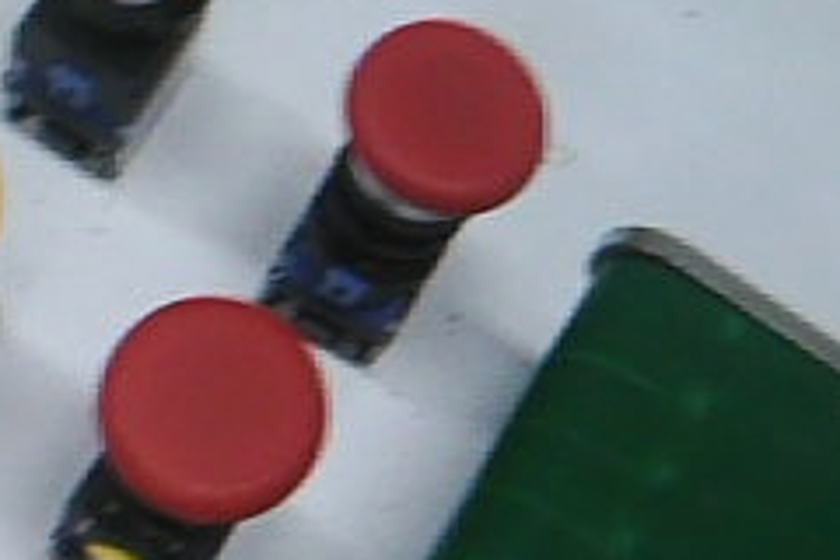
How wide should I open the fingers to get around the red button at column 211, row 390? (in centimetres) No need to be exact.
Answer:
4
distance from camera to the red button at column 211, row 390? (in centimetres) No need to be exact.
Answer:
28
